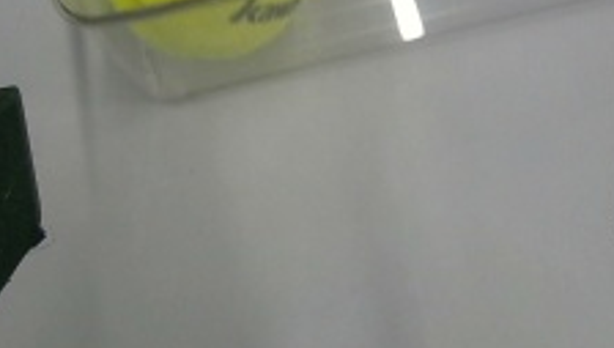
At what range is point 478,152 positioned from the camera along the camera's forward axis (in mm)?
212

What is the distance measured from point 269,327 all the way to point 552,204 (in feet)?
0.343

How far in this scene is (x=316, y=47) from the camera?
0.218 m

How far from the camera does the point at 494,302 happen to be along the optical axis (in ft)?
0.667

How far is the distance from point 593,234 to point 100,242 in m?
0.169

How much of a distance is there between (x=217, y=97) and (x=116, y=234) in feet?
0.197

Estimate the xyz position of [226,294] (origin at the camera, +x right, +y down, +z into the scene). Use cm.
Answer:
(-2.7, 4.0, 20.5)

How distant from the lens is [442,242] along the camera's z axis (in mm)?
207

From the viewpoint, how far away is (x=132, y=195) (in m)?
0.211

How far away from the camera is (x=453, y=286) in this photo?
0.204 m

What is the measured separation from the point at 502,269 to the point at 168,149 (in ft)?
0.402

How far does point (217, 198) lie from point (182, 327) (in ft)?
0.146

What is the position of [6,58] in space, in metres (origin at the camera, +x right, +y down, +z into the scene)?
(-0.114, -0.044, 0.220)

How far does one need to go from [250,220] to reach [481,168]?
8.2 cm

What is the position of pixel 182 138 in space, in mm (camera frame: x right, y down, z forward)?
(-45, -13, 214)

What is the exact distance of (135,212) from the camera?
21.0cm

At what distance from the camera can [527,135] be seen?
21.2cm

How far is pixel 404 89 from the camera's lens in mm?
216
